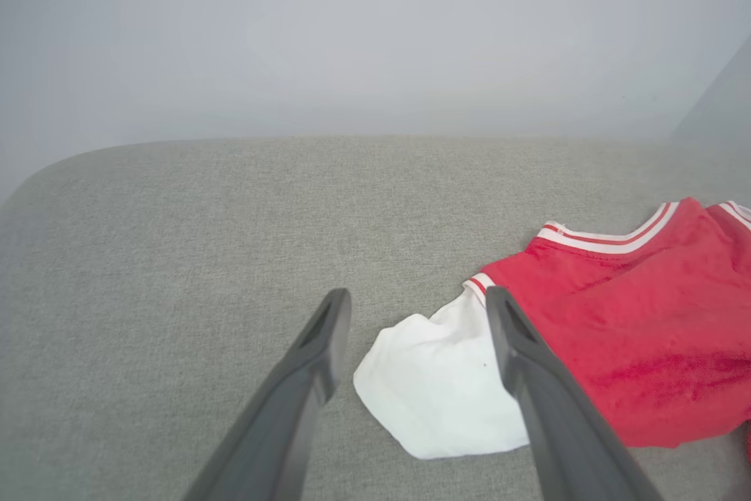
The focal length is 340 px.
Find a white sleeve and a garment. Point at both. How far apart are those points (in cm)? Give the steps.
White sleeve: pixel (429, 388), depth ≈ 19.8 cm
Garment: pixel (707, 339), depth ≈ 20.0 cm
Offset across the image ≈ 16.9 cm
Depth offset = 20.0 - 19.8 = 0.2 cm
Distance = √(offset across the image² + depth offset²) = √(16.9² + 0.2²) = 16.9 cm
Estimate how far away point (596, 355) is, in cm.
19.5
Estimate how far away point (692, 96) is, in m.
0.628
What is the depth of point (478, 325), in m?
0.227
